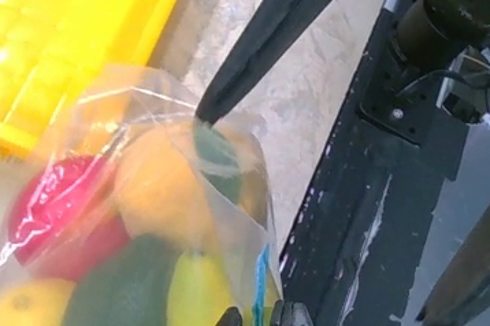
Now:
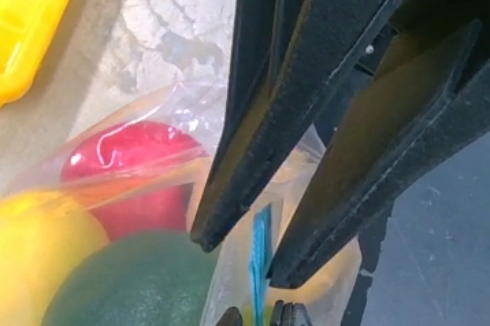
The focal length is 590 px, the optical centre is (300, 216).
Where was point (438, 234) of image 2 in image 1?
hidden
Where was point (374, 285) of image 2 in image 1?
out of view
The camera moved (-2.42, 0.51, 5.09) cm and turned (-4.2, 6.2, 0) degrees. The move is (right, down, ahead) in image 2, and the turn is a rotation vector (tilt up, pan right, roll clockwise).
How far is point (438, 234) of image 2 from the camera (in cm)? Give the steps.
Match in image 1: hidden, so can't triangulate
Depth ≈ 48.1 cm
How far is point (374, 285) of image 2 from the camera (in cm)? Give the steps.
Match in image 1: out of view, so can't triangulate
Depth ≈ 44.0 cm
